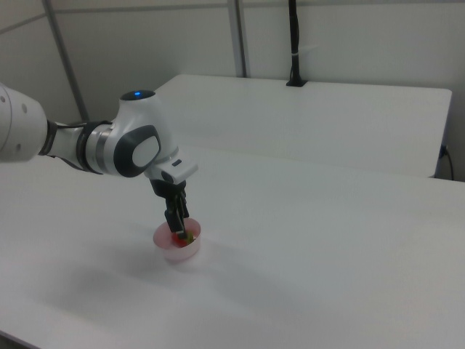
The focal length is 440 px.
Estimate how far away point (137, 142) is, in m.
0.806
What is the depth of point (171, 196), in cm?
95.9
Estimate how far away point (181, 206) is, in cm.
98.8
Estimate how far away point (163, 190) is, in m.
0.949
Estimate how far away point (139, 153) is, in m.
0.815
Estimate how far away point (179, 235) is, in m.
1.008
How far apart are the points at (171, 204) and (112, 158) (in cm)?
21.2
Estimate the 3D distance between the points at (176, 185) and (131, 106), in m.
0.207
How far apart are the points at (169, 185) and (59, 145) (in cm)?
24.0
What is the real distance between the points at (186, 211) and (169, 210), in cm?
12.9
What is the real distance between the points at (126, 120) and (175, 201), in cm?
22.9
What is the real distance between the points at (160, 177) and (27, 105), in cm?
33.6
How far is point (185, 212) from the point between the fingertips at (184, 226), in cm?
3.8
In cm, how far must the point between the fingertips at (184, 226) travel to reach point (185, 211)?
3.9
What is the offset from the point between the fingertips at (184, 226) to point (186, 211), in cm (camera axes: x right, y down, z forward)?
0.1, -3.5, 2.0
